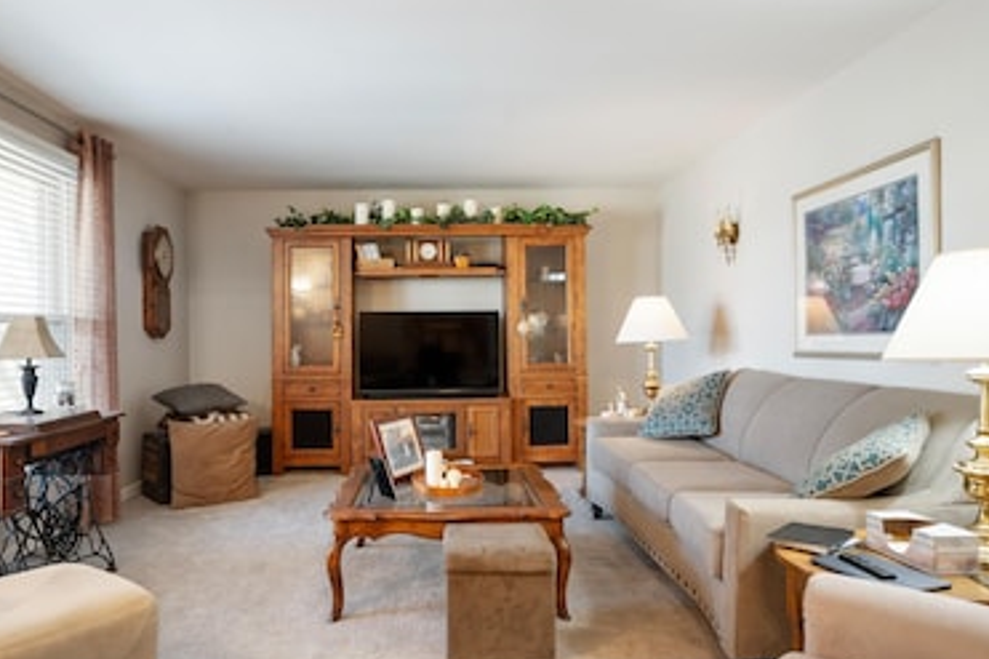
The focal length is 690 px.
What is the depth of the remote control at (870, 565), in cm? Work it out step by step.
Edge pixels: (842, 552), (893, 580)
True size across the line of sight ≈ 14.4 cm
Size in pixels = √((893 − 842)² + (580 − 552)²) = 58 px
Distance from the camera = focal length × true size / size in pixels = 690 × 14.4 / 58 = 171.3 cm
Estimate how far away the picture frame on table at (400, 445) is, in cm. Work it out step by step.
Edge pixels: (393, 419), (408, 477)
True size across the line of sight ≈ 28.1 cm
Size in pixels = √((408 − 393)² + (477 − 419)²) = 60 px
Distance from the camera = focal length × true size / size in pixels = 690 × 28.1 / 60 = 323.1 cm
